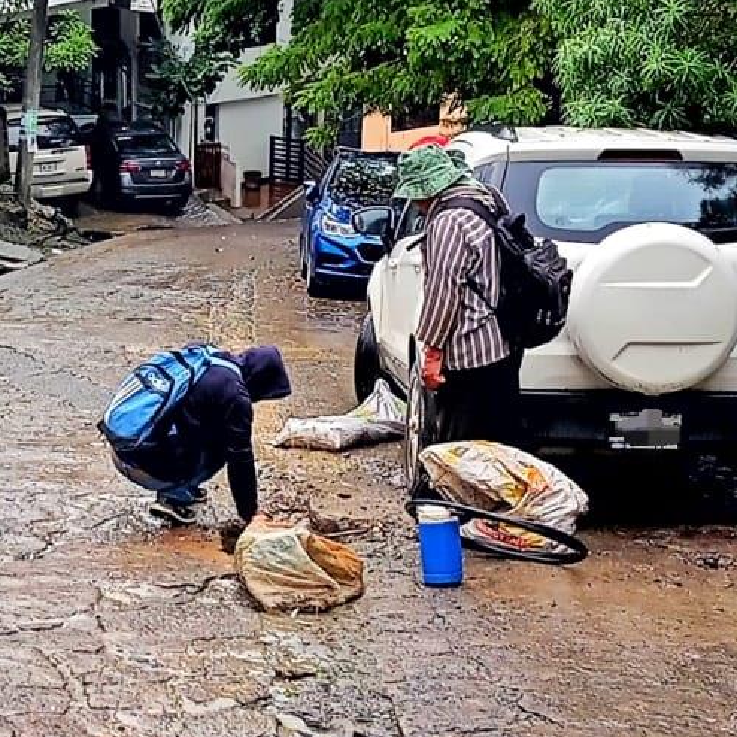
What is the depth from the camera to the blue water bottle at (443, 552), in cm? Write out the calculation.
Edge pixels: (435, 505), (445, 588)
Physical size across the line of sight: about 33.6 cm
Apparent size = sqrt((445 - 435)^2 + (588 - 505)^2) = 84 px
Focal length: about 1750 px
Distance = focal length * physical size / apparent size = 1750 * 33.6 / 84 = 700.0 cm
